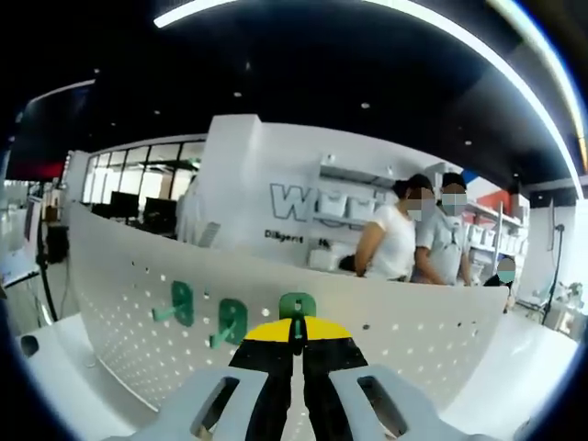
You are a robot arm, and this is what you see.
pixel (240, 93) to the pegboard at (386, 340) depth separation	184.8cm
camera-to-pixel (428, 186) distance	104.1cm
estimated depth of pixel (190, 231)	239.8cm
